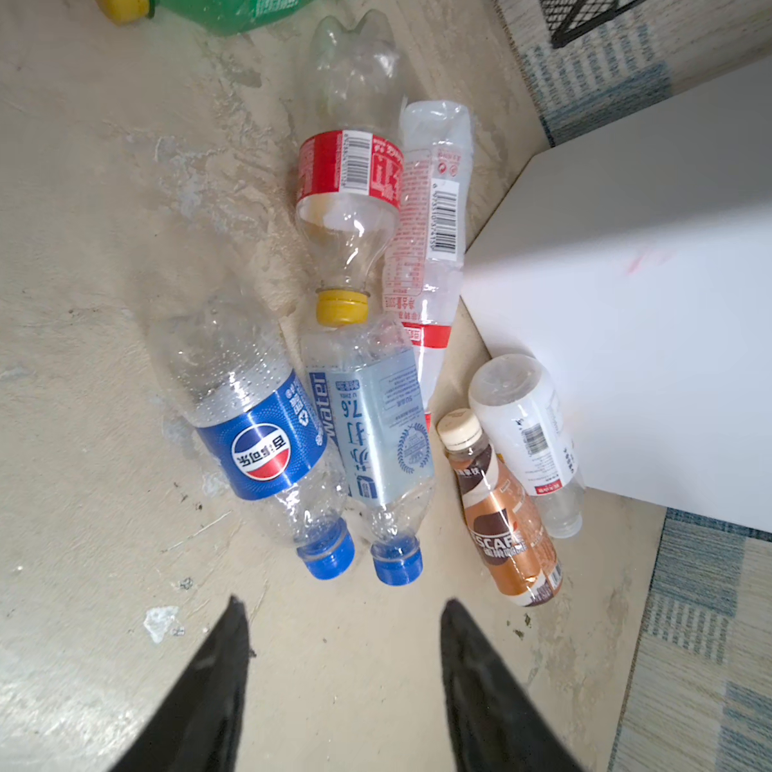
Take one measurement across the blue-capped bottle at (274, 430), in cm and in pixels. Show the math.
True size ≈ 4.9 cm
Edges: (220, 463), (312, 407)
Size in pixels = sqrt((312 - 220)^2 + (463 - 407)^2) = 108 px
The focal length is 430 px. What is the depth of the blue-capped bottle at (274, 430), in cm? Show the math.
Depth = focal length * true size / size in pixels = 430 * 4.9 / 108 = 19.5 cm
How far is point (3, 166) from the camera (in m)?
0.181
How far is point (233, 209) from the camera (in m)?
0.245
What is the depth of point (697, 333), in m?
0.261
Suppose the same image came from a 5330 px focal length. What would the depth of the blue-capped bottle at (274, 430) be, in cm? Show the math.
Depth = focal length * true size / size in pixels = 5330 * 4.9 / 108 = 241.8 cm
